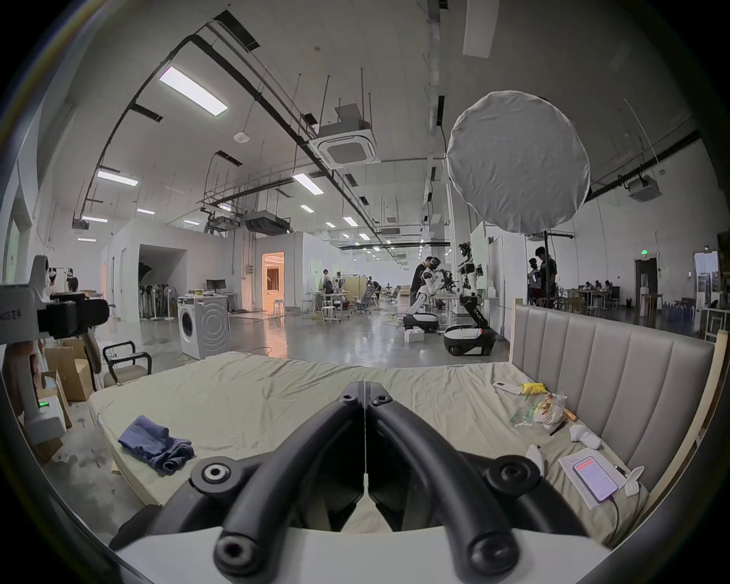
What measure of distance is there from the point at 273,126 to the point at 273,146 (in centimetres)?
89.9

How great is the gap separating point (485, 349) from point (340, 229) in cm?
701.2

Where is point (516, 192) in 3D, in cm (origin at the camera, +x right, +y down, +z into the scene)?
(83.7, -55.2, 92.0)

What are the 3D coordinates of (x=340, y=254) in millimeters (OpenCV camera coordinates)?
(-953, -1399, 7986)

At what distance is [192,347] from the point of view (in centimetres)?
222.7

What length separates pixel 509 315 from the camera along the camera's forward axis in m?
2.865

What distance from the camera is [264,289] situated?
24.944 feet

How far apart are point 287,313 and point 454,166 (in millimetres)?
7169

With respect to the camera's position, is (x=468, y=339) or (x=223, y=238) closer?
(x=468, y=339)

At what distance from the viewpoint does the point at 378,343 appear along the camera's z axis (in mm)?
3616

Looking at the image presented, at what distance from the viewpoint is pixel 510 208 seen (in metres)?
1.016

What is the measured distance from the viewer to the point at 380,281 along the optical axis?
7.706 meters

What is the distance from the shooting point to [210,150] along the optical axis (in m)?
4.457

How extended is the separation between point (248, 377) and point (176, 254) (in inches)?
307.76

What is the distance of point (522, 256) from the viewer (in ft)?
7.426

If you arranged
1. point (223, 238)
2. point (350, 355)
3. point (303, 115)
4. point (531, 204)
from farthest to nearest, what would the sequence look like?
point (223, 238)
point (303, 115)
point (350, 355)
point (531, 204)

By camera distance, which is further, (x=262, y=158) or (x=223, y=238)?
(x=223, y=238)

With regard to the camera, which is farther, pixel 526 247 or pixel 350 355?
pixel 350 355

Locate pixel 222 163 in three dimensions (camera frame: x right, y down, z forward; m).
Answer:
(-4.736, -4.271, 5.303)

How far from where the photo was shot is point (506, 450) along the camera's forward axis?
41.5cm

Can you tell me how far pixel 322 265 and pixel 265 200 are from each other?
3.393 meters

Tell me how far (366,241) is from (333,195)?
2169 millimetres

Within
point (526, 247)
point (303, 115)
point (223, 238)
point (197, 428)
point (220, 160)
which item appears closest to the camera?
point (197, 428)
